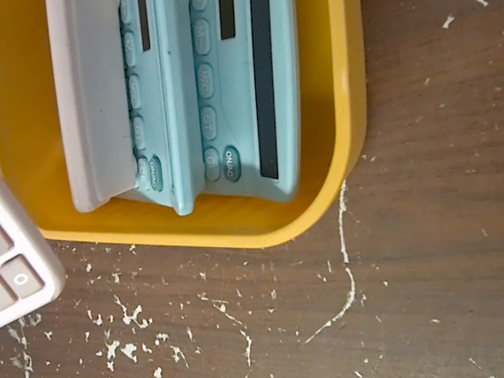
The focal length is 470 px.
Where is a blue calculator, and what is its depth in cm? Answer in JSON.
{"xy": [201, 45], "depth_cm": 25.0}
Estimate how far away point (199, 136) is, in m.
0.25
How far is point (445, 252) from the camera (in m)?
0.23
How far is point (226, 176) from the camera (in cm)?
25.4
